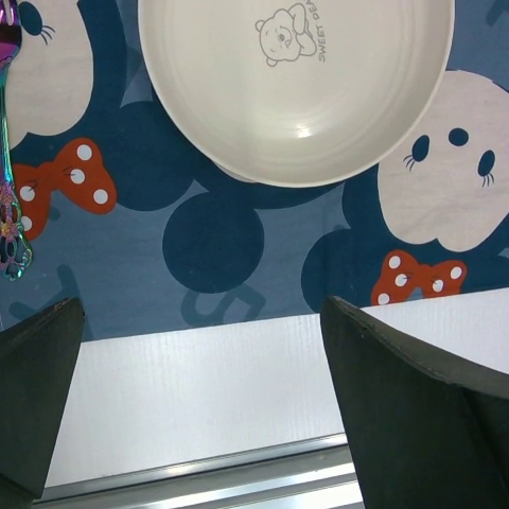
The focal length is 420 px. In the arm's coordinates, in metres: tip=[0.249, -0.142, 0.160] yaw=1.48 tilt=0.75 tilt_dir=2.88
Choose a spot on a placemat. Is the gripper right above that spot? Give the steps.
Placemat: pixel (167, 244)
Going straight down, the gripper lands at: (169, 255)
Error right in the image ~ -0.002 m
Error up in the image ~ 0.008 m
Image right, in the arm's axes = (cos(yaw), sin(yaw)) = (cos(1.48), sin(1.48)) = (0.091, 0.996)
Image up, in the arm's axes = (-sin(yaw), cos(yaw)) = (-0.996, 0.091)
Move = error right * image right + error up * image up = -0.002 * (0.091, 0.996) + 0.008 * (-0.996, 0.091) = (-0.008, -0.001) m
Target = tip + move = (0.249, -0.142) + (-0.008, -0.001) = (0.241, -0.143) m
Distance to move = sqrt((-0.008)**2 + (-0.001)**2) = 0.008 m
Lined up (within 0.02 m)? 0.008 < 0.02, so yes
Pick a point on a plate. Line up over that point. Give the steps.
Plate: pixel (294, 94)
Going straight down, the gripper lands at: (169, 255)
Error right in the image ~ 0.085 m
Error up in the image ~ 0.109 m
Image right, in the arm's axes = (cos(yaw), sin(yaw)) = (cos(1.48), sin(1.48)) = (0.091, 0.996)
Image up, in the arm's axes = (-sin(yaw), cos(yaw)) = (-0.996, 0.091)
Move = error right * image right + error up * image up = 0.085 * (0.091, 0.996) + 0.109 * (-0.996, 0.091) = (-0.101, 0.095) m
Target = tip + move = (0.249, -0.142) + (-0.101, 0.095) = (0.148, -0.047) m
Distance to move = sqrt((-0.101)**2 + 0.095**2) = 0.139 m
Lined up to begin with (within 0.02 m)? 0.139 >= 0.02, so no
